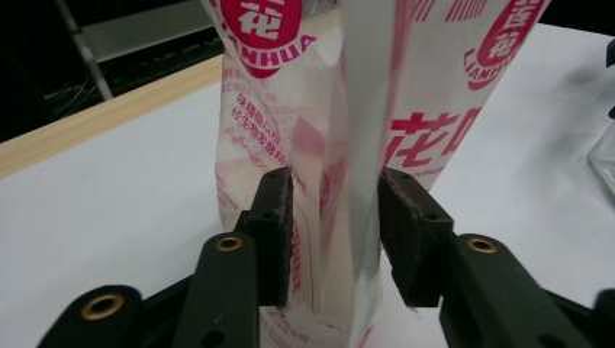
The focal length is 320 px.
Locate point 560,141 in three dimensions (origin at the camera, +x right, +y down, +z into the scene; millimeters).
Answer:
(221, -29, 273)

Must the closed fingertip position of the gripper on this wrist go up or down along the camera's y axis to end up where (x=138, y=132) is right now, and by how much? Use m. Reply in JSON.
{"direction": "up", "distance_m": 0.046}

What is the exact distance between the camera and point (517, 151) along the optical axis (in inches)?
10.35

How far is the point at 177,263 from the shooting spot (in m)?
0.192

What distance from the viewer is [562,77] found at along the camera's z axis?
35.2cm

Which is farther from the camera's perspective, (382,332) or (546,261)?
(546,261)

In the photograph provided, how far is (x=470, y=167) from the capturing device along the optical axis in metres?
0.250

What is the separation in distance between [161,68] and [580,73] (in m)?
2.025

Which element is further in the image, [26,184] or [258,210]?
[26,184]

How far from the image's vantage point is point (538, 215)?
0.216m

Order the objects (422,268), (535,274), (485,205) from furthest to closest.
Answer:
(485,205) → (535,274) → (422,268)

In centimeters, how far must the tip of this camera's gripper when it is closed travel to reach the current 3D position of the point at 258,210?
4.3

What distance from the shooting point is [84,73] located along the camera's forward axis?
1.507 metres

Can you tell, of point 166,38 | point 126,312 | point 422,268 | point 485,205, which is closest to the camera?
point 126,312

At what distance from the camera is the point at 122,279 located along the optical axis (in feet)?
0.607

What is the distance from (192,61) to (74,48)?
25.73 inches

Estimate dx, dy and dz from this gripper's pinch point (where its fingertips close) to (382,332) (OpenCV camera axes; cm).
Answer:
(2.9, 7.5, 4.9)

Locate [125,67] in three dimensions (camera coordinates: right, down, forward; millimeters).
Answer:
(-1070, -629, 1839)

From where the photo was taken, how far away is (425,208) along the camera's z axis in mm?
78

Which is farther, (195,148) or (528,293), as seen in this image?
(195,148)

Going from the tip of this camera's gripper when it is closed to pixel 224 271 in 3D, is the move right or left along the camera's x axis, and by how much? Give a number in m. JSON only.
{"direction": "left", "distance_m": 0.026}

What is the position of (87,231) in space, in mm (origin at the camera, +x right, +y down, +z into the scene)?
(-147, 38, 209)

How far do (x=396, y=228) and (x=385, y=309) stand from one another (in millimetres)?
106

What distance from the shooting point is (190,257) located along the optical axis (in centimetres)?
19.5

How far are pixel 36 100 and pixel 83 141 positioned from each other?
1.019 meters

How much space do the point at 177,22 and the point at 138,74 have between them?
1.493ft

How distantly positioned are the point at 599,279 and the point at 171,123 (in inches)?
13.30
